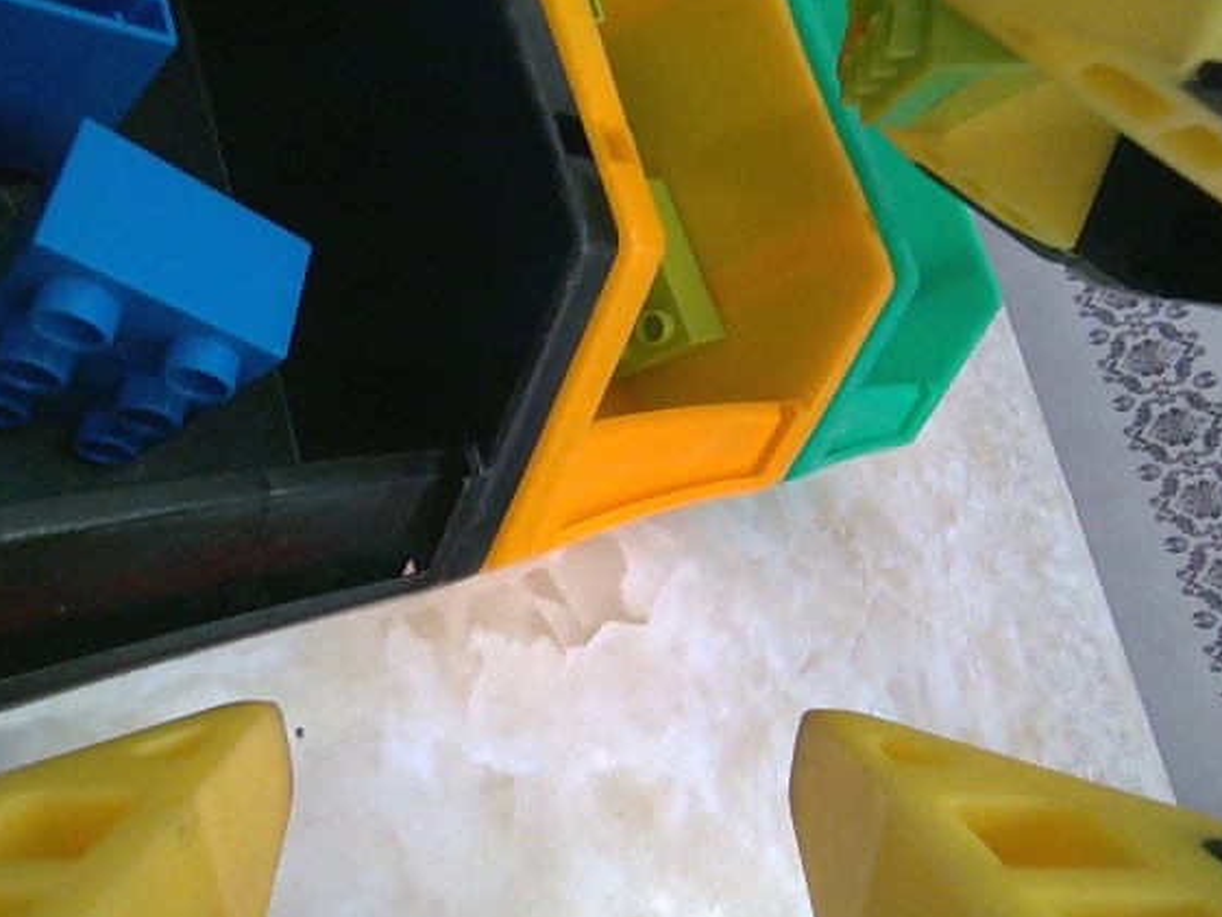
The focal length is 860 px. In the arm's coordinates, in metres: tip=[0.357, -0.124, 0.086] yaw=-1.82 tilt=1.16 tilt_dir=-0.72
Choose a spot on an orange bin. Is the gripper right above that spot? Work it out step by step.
Orange bin: pixel (706, 57)
Spot straight below the gripper: (213, 796)
Gap right in the image: about 0.071 m
Gap up in the image: about 0.189 m
Image right, in the arm's axes = (cos(yaw), sin(yaw)) = (cos(-1.82), sin(-1.82)) = (-0.247, -0.969)
Image up, in the arm's axes = (-sin(yaw), cos(yaw)) = (0.969, -0.247)
Move = gap right * image right + gap up * image up = 0.071 * (-0.247, -0.969) + 0.189 * (0.969, -0.247) = (0.166, -0.115) m
New position = tip + move = (0.357, -0.124) + (0.166, -0.115) = (0.523, -0.239) m
Length of the move = sqrt(0.166^2 + (-0.115)^2) = 0.202 m
Lined up (within 0.02 m)? 0.202 >= 0.02, so no
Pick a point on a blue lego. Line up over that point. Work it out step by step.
Blue lego: pixel (144, 303)
Spot straight below the gripper: (213, 796)
Gap right in the image: about -0.045 m
Gap up in the image: about 0.050 m
Image right, in the arm's axes = (cos(yaw), sin(yaw)) = (cos(-1.82), sin(-1.82)) = (-0.247, -0.969)
Image up, in the arm's axes = (-sin(yaw), cos(yaw)) = (0.969, -0.247)
Move = gap right * image right + gap up * image up = -0.045 * (-0.247, -0.969) + 0.050 * (0.969, -0.247) = (0.060, 0.031) m
New position = tip + move = (0.357, -0.124) + (0.060, 0.031) = (0.417, -0.093) m
Length of the move = sqrt(0.060^2 + 0.031^2) = 0.068 m
Already lined up (within 0.02 m)? 0.068 >= 0.02, so no
